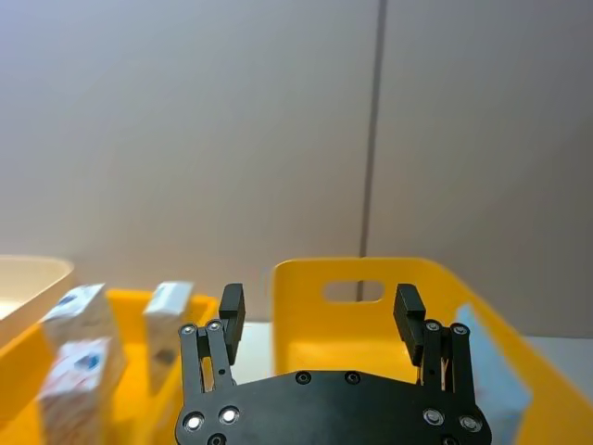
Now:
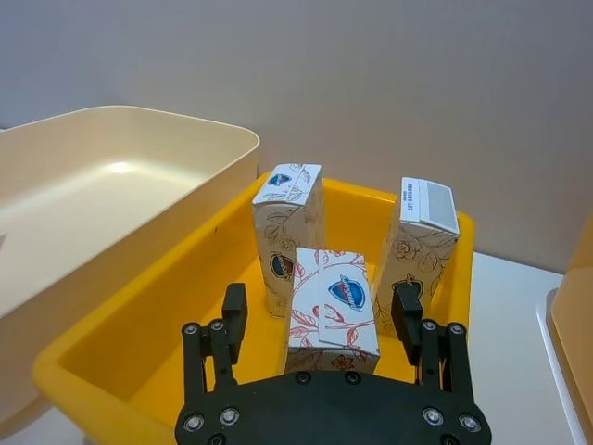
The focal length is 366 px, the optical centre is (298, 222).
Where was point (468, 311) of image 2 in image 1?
hidden
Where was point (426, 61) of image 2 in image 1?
[180, 202]
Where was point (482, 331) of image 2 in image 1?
[239, 375]
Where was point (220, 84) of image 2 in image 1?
[34, 229]
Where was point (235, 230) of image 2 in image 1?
[41, 343]
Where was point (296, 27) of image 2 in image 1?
[89, 186]
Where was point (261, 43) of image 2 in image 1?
[64, 198]
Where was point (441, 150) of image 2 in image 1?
[206, 256]
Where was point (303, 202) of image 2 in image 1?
[80, 313]
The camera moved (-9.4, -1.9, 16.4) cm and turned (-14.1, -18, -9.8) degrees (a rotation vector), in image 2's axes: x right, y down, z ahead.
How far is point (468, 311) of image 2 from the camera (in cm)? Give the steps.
In image 1: hidden, so can't triangulate
Estimated depth ≈ 19.7 cm
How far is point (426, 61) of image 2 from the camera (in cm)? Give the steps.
In image 1: (180, 202)
Lens distortion: small
Corrected for the turn = (180, 202) rotated by (14.1, 18, 9.8) degrees = (309, 101)
Shift in x = 309 − 426 = -117 px
Pixels from centre = 309 − 298 = 11 px
Depth = (focal length × move right − pixels from centre × move ahead) ÷ shift = (366 × (-9.4) − 11 × 16.4) ÷ (-117) = (-3440.4 − 180.4) ÷ (-117) = -3620.8 ÷ (-117) = 30.9 cm
